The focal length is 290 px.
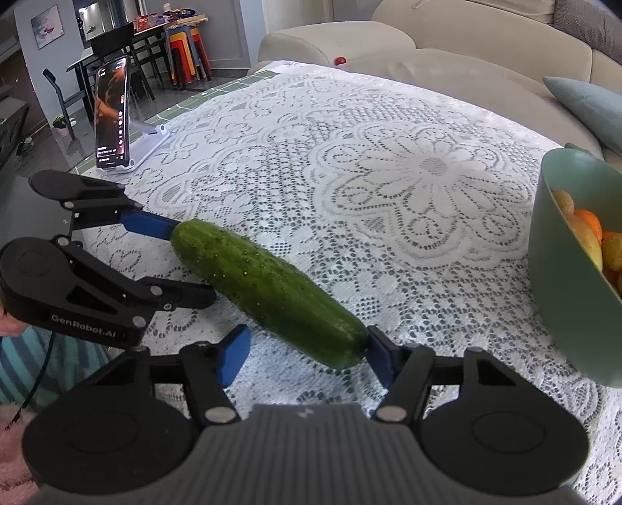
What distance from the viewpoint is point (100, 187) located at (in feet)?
0.575

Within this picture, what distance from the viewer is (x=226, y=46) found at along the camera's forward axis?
6.275ft

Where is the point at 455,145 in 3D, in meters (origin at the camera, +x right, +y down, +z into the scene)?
(0.177, -0.139, 0.297)

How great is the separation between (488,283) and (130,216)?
0.263 metres

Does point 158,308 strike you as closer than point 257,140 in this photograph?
Yes

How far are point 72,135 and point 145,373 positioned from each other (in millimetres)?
3477

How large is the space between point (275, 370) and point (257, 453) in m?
0.116

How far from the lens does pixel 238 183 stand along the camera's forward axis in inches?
10.98

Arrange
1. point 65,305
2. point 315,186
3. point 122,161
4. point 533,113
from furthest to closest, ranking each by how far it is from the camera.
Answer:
point 533,113, point 122,161, point 315,186, point 65,305

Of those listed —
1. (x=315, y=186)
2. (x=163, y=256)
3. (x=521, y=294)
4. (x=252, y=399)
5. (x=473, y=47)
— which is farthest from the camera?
(x=473, y=47)

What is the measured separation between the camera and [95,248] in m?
0.241

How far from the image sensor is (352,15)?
1973mm

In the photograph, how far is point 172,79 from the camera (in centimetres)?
218.6

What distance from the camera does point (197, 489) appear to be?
1.35 inches

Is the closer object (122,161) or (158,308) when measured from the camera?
(158,308)

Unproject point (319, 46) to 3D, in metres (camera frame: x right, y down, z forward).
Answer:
(0.038, -0.626, 0.676)

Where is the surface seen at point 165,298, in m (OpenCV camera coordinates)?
(-0.081, 0.021, 0.152)

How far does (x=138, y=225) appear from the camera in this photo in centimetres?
19.3

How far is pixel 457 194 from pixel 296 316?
205 millimetres

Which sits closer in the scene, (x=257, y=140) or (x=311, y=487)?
(x=311, y=487)

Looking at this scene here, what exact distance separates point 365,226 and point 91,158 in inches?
20.36

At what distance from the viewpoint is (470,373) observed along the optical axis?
0.067 meters

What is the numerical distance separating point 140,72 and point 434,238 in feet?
9.975
